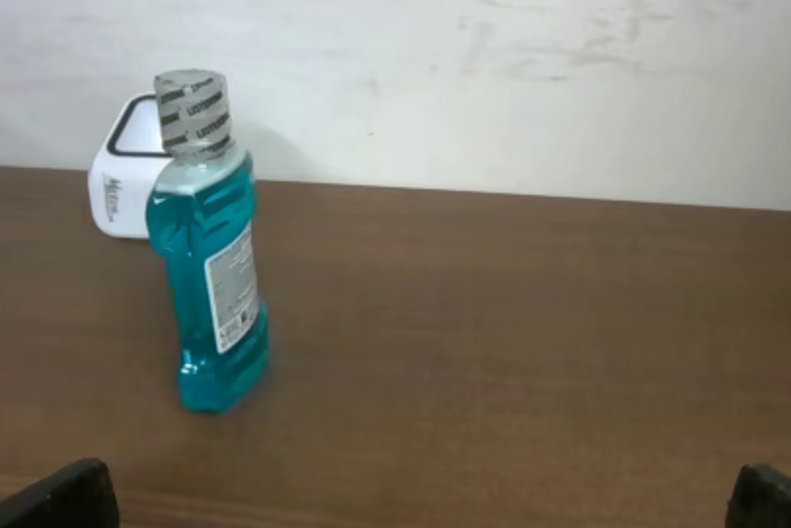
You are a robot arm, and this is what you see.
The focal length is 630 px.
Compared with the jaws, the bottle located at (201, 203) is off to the left.
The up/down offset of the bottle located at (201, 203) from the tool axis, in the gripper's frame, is 2.3 centimeters down.
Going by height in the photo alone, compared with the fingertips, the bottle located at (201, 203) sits higher.
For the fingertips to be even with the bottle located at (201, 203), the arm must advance 20.0 centimeters.
